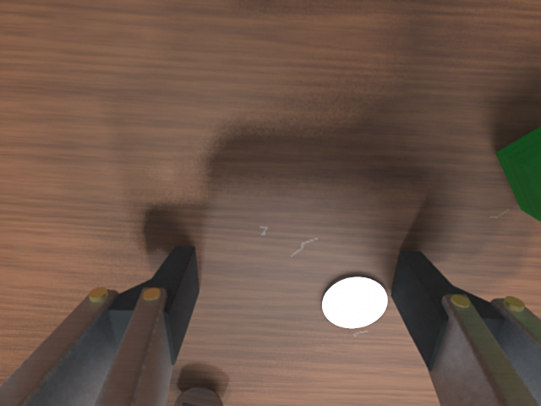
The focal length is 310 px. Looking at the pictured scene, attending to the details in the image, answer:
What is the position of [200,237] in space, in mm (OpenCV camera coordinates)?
(-26, 13, 116)

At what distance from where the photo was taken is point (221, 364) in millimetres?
143

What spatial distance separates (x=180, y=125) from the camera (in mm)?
99

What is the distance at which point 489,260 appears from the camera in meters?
0.119

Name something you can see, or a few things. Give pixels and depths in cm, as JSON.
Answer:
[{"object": "coin", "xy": [354, 301], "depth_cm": 12.5}]

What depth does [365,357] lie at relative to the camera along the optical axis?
0.140m

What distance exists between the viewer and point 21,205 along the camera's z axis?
4.39 inches

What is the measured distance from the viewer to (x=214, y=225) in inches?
4.48

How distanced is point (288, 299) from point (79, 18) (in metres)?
0.116

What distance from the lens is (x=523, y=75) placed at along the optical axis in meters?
0.092

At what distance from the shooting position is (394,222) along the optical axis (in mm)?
113

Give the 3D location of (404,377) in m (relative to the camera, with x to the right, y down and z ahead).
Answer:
(0.062, 0.081, 0.145)
